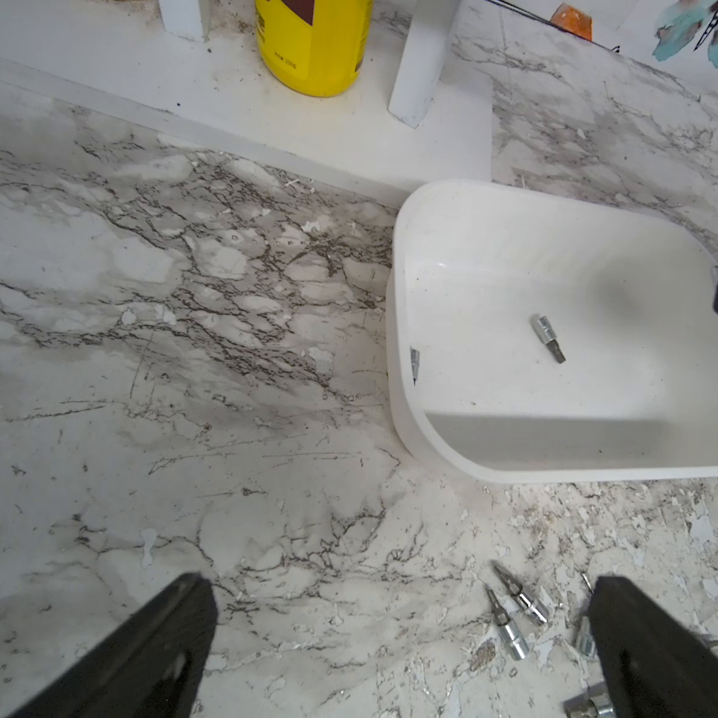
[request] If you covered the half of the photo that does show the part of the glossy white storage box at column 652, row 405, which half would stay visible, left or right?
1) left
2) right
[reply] 1
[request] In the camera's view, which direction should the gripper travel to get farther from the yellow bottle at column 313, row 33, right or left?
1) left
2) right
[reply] 2
